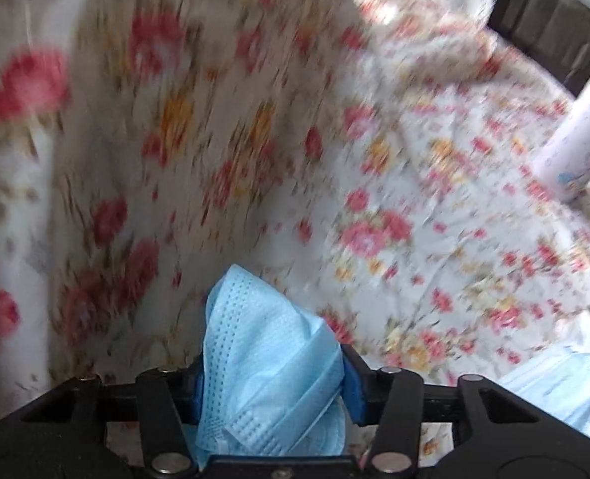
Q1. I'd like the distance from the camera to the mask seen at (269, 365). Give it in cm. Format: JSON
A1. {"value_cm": 11.0}

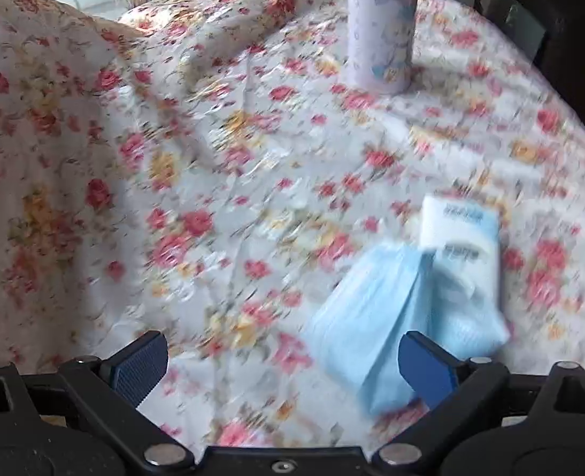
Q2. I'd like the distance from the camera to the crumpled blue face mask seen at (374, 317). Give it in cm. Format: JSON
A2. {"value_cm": 16.8}

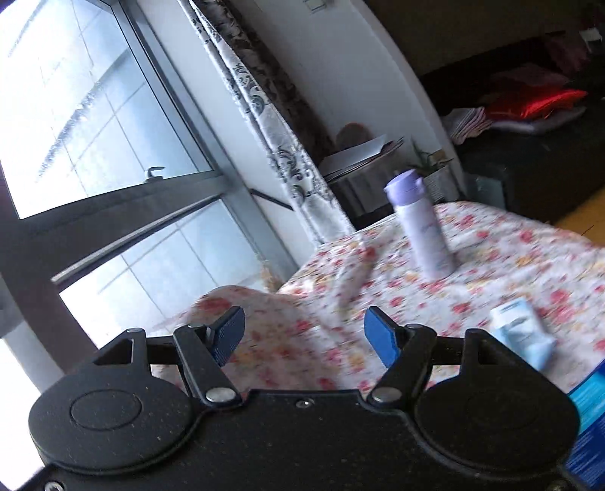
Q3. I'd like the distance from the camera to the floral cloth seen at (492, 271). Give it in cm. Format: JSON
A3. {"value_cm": 35.6}

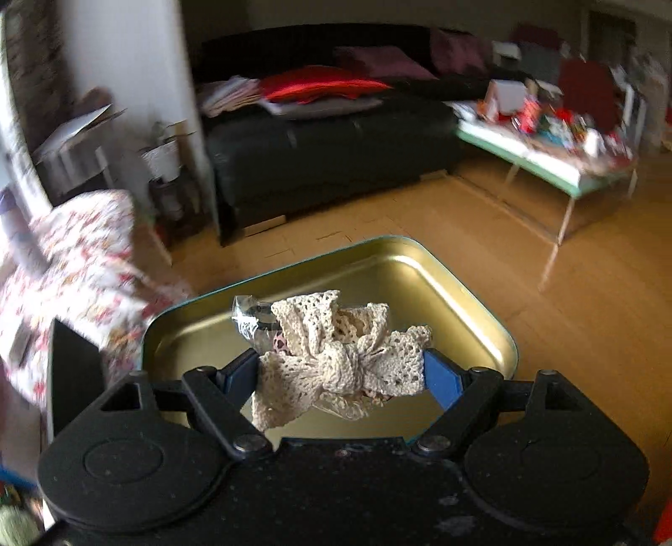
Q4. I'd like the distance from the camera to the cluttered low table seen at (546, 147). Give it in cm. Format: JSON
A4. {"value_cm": 82.2}

